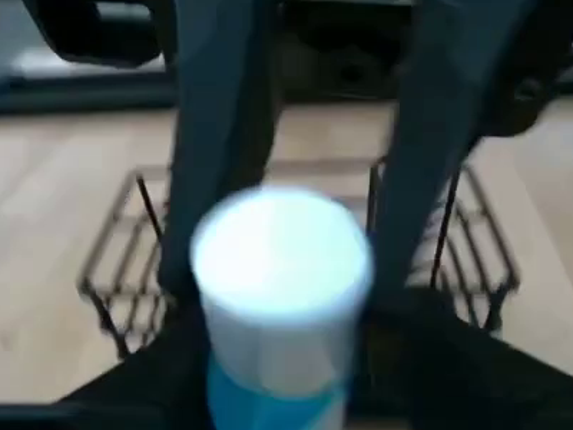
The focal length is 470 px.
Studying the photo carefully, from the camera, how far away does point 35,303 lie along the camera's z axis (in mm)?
273

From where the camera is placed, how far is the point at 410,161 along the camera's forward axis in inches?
3.24

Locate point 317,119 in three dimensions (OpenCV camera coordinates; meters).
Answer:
(0.026, -0.081, 0.400)

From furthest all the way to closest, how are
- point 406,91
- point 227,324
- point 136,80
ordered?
point 136,80, point 406,91, point 227,324

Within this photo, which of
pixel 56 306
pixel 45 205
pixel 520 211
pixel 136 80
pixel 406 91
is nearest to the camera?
pixel 406 91

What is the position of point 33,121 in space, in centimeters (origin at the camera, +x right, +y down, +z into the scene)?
(-23.9, -8.9, 42.8)

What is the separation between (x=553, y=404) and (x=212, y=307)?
45 millimetres

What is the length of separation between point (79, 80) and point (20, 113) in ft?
0.211

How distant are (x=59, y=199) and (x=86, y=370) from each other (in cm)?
15.4

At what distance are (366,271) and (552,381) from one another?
2.9 cm

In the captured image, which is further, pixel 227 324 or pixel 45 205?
pixel 45 205

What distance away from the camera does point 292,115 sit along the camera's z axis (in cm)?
40.9

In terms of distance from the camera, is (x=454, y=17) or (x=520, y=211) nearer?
(x=454, y=17)

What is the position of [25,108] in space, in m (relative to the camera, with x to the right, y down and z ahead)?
(-0.254, -0.104, 0.438)

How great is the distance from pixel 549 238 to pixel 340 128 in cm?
17.6

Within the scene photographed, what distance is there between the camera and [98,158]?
0.377 m

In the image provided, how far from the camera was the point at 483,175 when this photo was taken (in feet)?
1.101

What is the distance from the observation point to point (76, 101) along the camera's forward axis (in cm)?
43.3

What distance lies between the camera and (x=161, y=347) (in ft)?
0.242

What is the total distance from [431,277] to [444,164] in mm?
190

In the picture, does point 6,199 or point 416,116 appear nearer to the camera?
point 416,116

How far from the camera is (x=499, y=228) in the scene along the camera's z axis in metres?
0.296

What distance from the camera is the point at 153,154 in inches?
14.79
